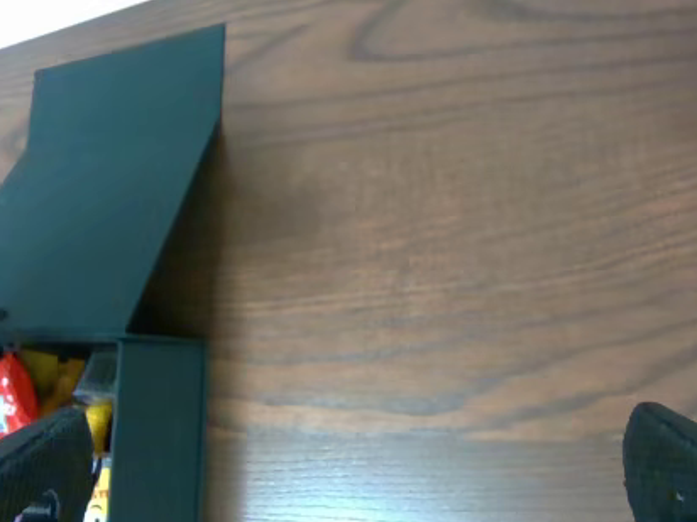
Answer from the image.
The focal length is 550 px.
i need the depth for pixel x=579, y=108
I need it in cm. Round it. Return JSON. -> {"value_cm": 32}
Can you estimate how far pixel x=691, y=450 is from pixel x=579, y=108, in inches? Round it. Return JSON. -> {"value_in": 11}
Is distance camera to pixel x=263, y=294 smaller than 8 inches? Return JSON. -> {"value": false}
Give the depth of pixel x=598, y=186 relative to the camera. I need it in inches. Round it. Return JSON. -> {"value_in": 12}
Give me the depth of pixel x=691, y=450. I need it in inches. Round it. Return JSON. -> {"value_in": 3}
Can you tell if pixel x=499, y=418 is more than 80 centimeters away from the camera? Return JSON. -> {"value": false}
